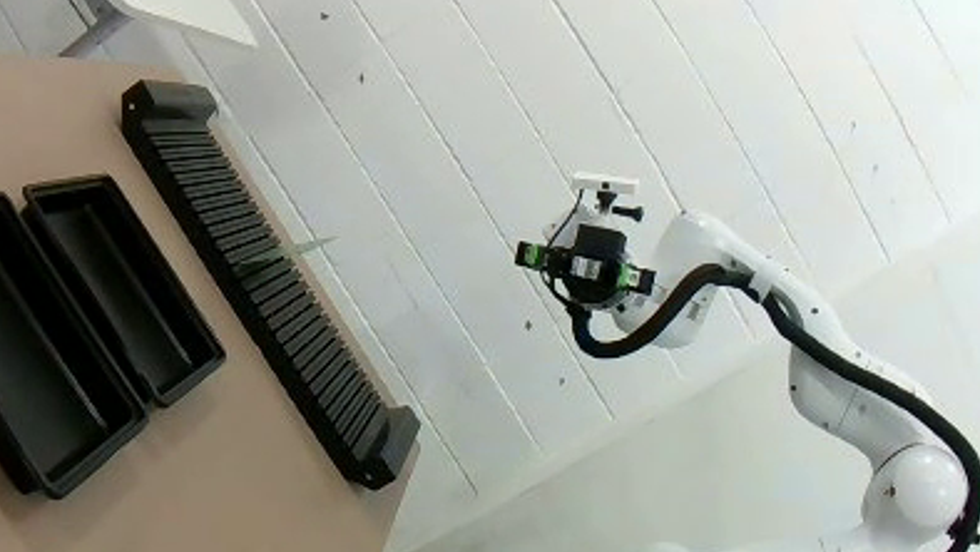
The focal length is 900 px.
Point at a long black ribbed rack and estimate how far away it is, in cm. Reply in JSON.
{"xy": [366, 438], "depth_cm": 92.5}
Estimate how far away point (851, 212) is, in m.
1.821
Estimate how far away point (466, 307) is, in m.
2.026
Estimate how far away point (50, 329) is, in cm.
56.3
